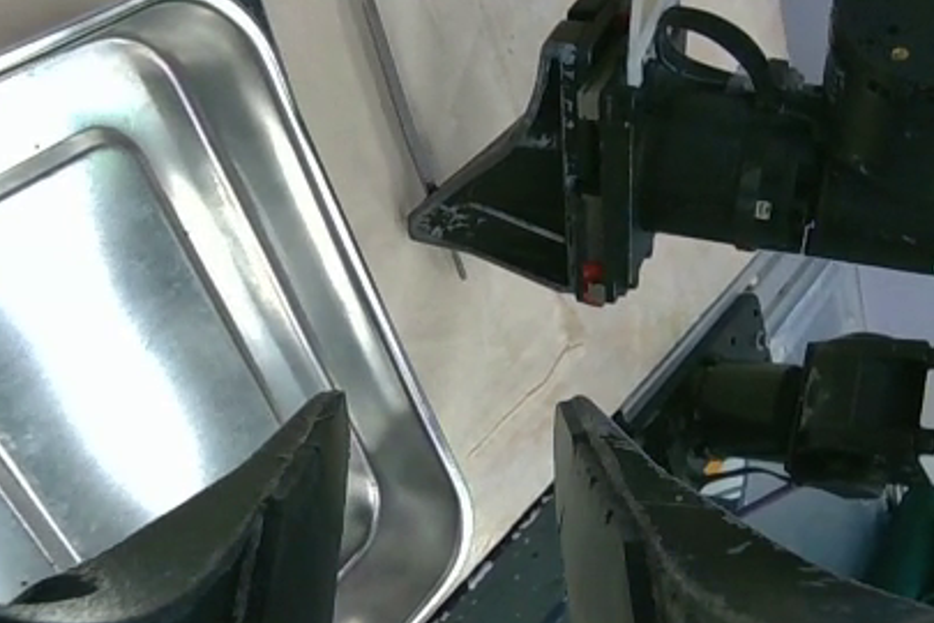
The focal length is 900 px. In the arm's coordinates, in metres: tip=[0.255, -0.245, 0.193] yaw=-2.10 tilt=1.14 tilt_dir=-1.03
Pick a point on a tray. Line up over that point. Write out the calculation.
Tray: at (47, 280)
Going straight down, the gripper lands at: (39, 387)
Error right in the picture ≈ 0.001 m
Error up in the picture ≈ 0.033 m
Picture right, in the arm's axes = (cos(yaw), sin(yaw)) = (cos(-2.10), sin(-2.10)) = (-0.505, -0.863)
Picture up, in the arm's axes = (-sin(yaw), cos(yaw)) = (0.863, -0.505)
Move = error right · picture right + error up · picture up = 0.001 · (-0.505, -0.863) + 0.033 · (0.863, -0.505) = (0.028, -0.018) m
Target = tip + move = (0.255, -0.245) + (0.028, -0.018) = (0.283, -0.263) m
Length of the move = √(0.028² + (-0.018)²) = 0.033 m
Lined up before moving (within 0.02 m)? 0.033 ≥ 0.02, so no
